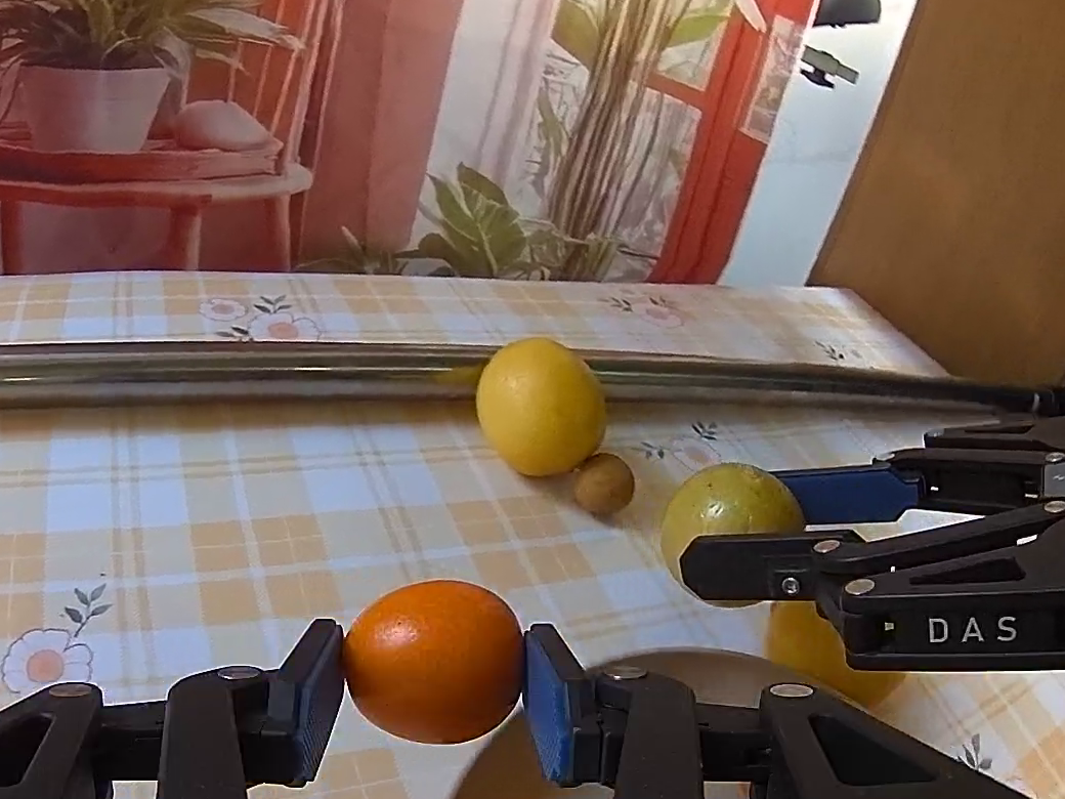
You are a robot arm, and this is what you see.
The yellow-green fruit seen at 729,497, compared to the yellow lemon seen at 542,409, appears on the right side in the image.
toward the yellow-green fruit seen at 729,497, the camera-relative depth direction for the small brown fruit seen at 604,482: closer
